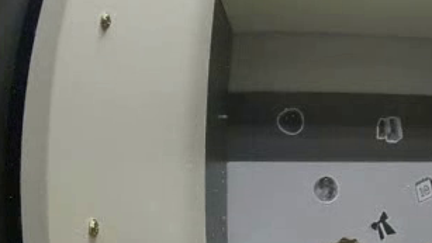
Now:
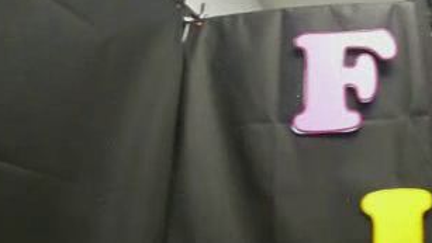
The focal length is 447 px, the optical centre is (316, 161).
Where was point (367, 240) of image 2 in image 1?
hidden
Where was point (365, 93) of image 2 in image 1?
hidden
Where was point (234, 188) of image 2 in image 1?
hidden
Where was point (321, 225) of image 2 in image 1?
hidden
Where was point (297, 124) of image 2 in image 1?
hidden
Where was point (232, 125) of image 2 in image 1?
hidden
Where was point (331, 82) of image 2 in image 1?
out of view
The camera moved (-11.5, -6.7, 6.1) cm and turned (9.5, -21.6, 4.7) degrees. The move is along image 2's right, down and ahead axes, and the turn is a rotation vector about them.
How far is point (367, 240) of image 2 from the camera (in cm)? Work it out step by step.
In image 1: hidden, so can't triangulate
Estimated depth ~ 111.4 cm
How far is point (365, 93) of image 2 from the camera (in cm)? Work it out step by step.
In image 1: hidden, so can't triangulate
Estimated depth ~ 122.6 cm
